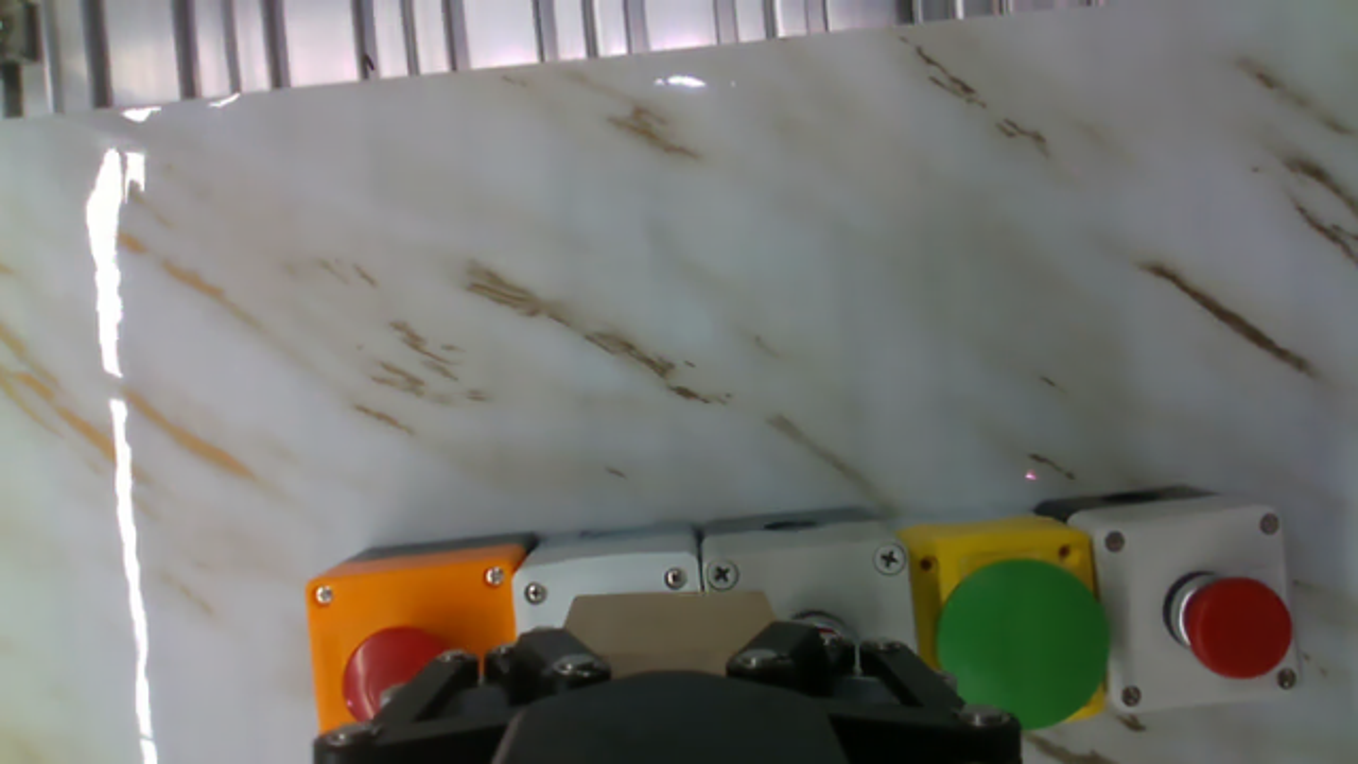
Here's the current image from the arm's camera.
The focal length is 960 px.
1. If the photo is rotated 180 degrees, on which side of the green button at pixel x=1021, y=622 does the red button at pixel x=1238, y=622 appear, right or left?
left
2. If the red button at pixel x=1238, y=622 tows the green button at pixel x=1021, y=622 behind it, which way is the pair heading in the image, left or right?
right
